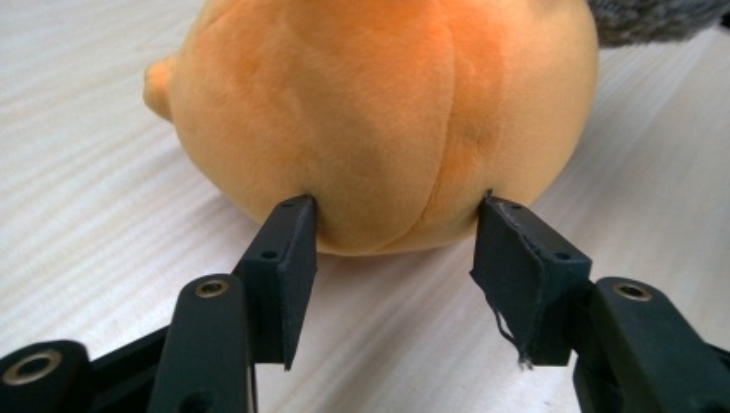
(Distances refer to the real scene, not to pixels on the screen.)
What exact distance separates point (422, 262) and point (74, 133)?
177 mm

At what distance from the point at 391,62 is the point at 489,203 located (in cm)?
4.3

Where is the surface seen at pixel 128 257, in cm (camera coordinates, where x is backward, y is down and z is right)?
(-14.8, 2.0, -9.5)

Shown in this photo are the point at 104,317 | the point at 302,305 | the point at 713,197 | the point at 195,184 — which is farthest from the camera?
the point at 713,197

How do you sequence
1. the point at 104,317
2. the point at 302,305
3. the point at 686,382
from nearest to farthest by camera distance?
the point at 686,382 → the point at 302,305 → the point at 104,317

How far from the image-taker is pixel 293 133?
9.0cm

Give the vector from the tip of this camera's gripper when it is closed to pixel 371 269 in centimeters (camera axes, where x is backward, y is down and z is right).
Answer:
(-4.1, 1.8, -0.7)

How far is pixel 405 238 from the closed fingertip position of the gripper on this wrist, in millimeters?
5

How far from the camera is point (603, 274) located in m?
0.163

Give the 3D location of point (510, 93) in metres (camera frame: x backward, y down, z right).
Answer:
(-0.088, -0.027, 0.034)

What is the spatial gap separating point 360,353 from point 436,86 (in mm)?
96

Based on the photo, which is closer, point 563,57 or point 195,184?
point 563,57

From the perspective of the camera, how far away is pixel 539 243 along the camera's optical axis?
0.075m

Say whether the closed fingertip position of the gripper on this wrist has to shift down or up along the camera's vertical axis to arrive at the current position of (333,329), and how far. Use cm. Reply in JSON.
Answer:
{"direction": "down", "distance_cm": 3.9}

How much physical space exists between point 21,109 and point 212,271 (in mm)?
138

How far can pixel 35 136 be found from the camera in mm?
176

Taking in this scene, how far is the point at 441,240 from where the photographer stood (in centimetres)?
10.9

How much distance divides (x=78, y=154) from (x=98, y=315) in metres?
0.084

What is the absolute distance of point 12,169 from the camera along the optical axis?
0.543 feet

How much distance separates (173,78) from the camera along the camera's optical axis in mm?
105

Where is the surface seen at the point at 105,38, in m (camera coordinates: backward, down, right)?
(-0.221, -0.100, -0.155)

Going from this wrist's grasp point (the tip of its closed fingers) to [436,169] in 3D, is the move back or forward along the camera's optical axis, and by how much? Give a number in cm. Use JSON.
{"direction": "back", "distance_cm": 2.5}

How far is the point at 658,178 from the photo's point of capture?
19.9 centimetres

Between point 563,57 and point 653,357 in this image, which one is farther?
point 563,57

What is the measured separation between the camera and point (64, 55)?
209mm

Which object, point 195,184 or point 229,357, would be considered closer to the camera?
point 229,357

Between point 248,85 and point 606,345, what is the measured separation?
3.57 inches
